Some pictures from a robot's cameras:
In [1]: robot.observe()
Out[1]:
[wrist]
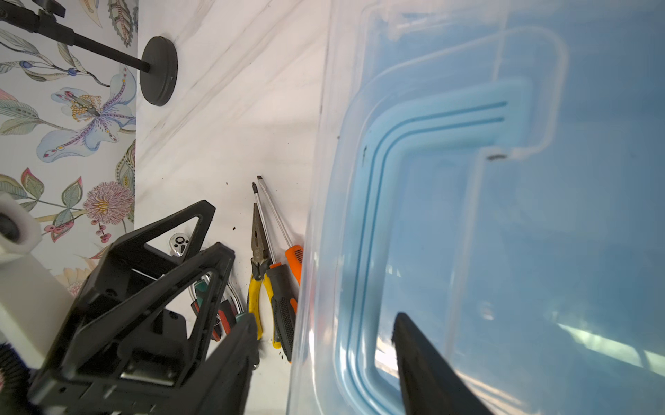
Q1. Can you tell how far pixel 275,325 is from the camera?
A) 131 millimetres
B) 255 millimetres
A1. B

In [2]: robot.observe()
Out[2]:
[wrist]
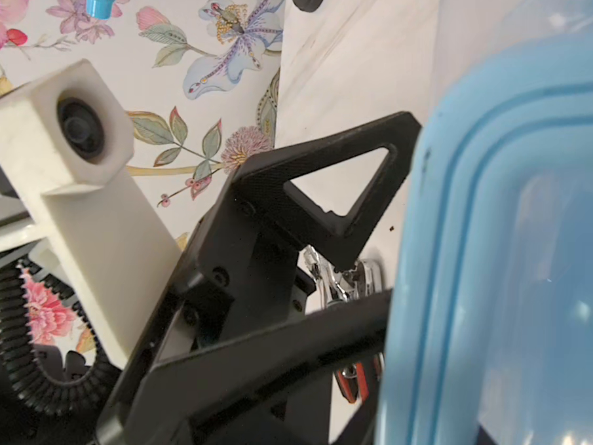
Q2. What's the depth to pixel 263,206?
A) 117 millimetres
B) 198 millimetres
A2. B

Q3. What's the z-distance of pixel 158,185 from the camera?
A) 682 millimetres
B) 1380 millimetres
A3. A

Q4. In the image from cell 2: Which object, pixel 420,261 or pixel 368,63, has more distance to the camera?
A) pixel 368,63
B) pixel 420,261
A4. A

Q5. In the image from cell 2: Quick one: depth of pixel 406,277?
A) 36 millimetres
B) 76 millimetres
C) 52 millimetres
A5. B

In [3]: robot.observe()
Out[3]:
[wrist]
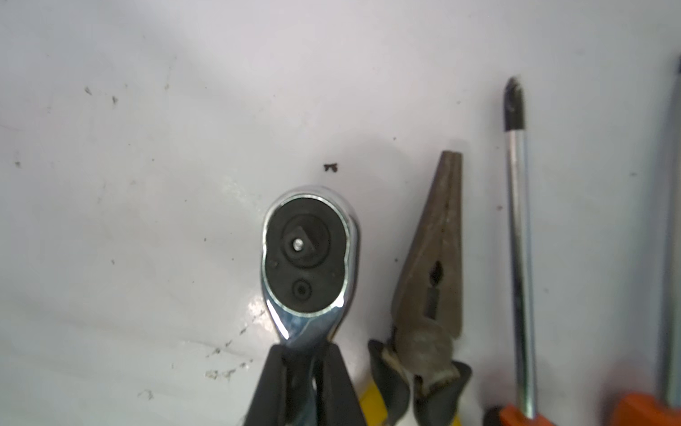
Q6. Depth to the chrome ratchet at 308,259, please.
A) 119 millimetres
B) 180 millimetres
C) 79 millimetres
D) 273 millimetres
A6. C

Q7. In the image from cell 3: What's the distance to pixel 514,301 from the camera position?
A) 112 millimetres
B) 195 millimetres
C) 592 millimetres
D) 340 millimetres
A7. A

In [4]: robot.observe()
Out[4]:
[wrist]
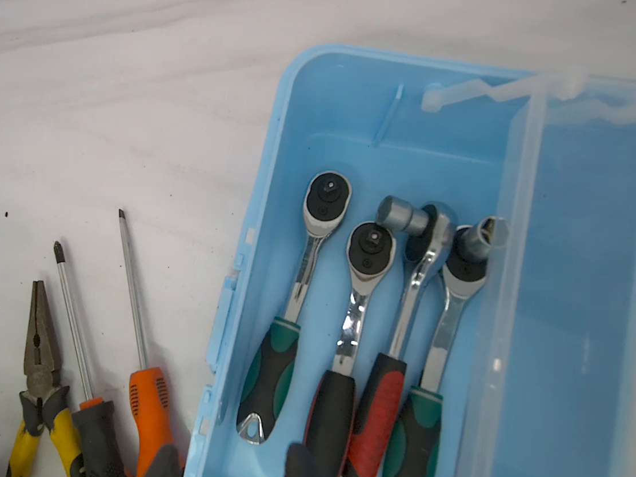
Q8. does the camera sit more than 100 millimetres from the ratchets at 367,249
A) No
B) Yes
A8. B

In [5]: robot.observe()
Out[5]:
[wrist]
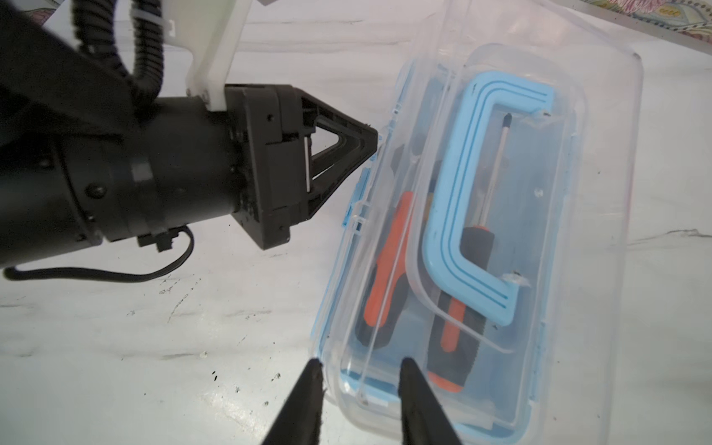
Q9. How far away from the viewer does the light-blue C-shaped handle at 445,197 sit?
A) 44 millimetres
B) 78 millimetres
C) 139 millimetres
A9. C

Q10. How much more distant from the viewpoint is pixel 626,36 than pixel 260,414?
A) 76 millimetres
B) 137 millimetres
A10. A

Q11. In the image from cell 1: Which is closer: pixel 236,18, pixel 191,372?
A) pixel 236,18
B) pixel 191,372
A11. B

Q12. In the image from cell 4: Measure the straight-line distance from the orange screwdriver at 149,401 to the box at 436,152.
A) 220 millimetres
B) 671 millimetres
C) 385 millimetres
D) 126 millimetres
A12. A

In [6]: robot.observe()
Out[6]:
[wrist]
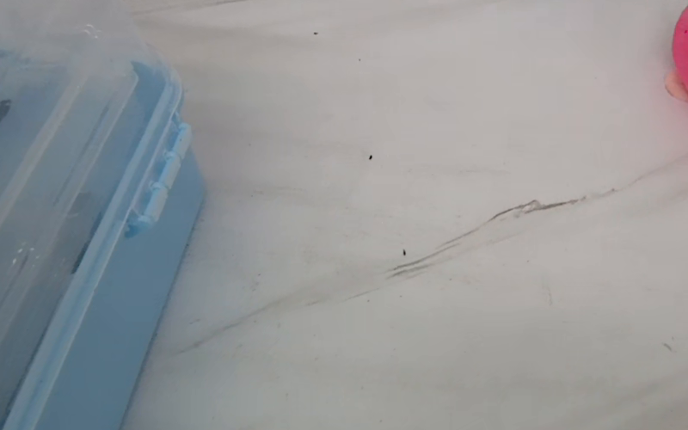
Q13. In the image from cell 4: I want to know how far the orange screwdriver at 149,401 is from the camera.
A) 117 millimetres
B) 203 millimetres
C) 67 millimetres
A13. B

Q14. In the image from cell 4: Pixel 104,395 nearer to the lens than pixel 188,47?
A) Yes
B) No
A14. A

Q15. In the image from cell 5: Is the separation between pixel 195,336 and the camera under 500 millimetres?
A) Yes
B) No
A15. A

